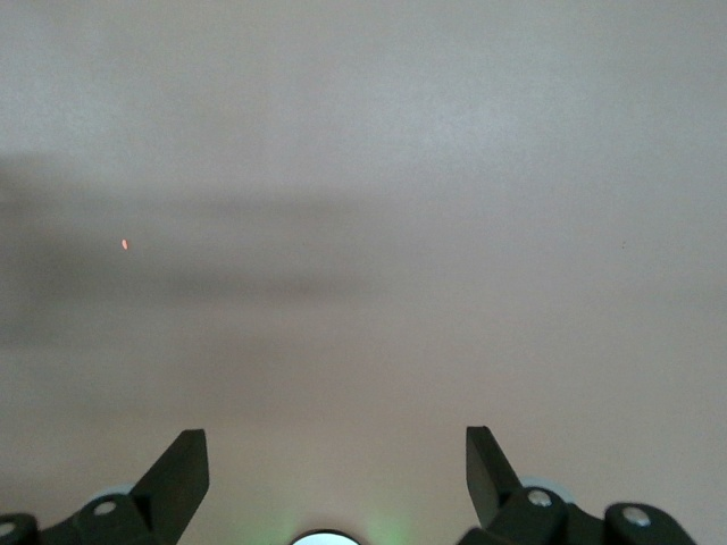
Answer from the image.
> Point (x=216, y=496) is it farther from camera than point (x=408, y=244)?
(A) Yes (B) No
(A) Yes
> How far back from the lens is point (x=232, y=233)?
(A) 254 mm (B) 386 mm (C) 896 mm (D) 589 mm
(D) 589 mm
> What's the distance between point (x=408, y=244) and point (x=333, y=94)?
(A) 211 mm (B) 108 mm
(A) 211 mm
> Find the depth of point (x=26, y=128).
(A) 556 mm (B) 319 mm (C) 183 mm
(A) 556 mm
